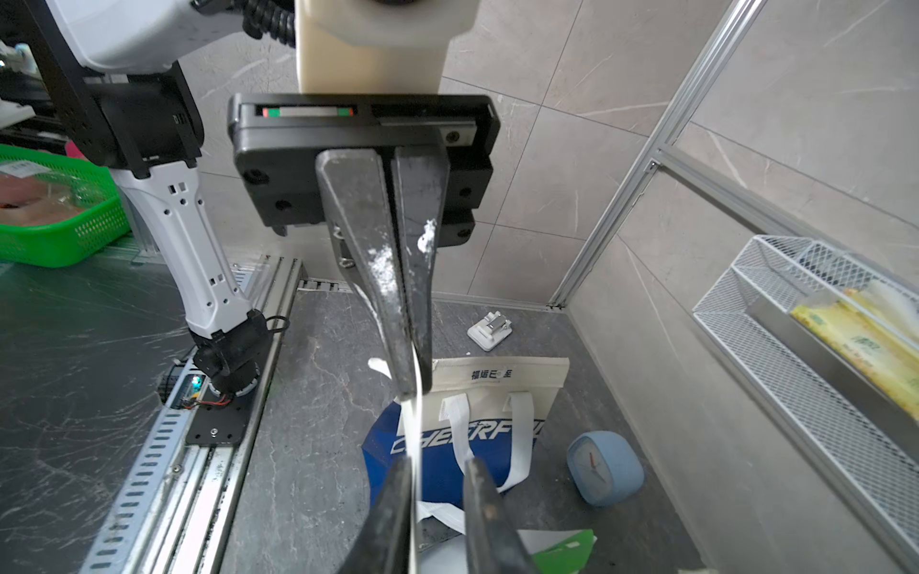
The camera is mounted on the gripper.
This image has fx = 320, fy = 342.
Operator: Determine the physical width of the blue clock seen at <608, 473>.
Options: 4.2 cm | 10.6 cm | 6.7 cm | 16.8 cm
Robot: 10.6 cm
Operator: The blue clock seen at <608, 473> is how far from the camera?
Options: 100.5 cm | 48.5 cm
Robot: 48.5 cm
